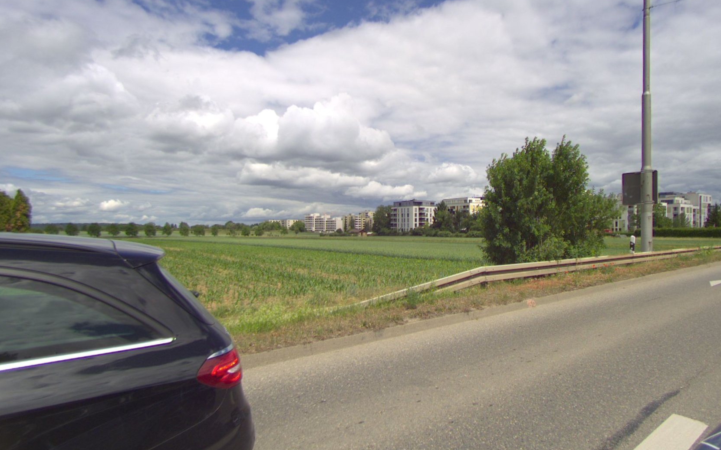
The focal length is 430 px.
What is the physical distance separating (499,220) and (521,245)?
4.09ft

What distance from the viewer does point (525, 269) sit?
9.70m

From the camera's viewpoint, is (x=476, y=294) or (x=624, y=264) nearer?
(x=476, y=294)

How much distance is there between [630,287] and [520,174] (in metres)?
3.88

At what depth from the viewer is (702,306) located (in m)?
8.04

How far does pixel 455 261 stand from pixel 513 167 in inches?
910

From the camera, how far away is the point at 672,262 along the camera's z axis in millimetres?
14616

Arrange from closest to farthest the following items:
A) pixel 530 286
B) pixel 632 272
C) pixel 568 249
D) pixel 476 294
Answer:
1. pixel 476 294
2. pixel 530 286
3. pixel 632 272
4. pixel 568 249

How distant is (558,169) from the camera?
10520 mm

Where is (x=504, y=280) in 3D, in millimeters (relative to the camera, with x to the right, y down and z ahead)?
(3158, 1170, 9350)

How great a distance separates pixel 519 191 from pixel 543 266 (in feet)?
6.05

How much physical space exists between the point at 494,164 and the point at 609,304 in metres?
4.65

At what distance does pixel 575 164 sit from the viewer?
10.6 m

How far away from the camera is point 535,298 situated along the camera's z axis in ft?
26.9

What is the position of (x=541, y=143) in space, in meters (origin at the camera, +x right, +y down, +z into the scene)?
(4.39, -1.90, 10.33)

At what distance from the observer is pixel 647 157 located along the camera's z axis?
52.2ft

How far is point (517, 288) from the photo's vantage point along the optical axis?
8.72 metres

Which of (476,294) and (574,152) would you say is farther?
(574,152)

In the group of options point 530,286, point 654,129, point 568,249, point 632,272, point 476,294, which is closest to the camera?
point 476,294

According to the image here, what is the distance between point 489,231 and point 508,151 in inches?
89.4

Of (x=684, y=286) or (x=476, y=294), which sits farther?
(x=684, y=286)

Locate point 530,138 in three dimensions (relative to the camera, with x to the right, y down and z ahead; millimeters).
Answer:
(4209, -2063, 10603)

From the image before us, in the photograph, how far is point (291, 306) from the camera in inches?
544
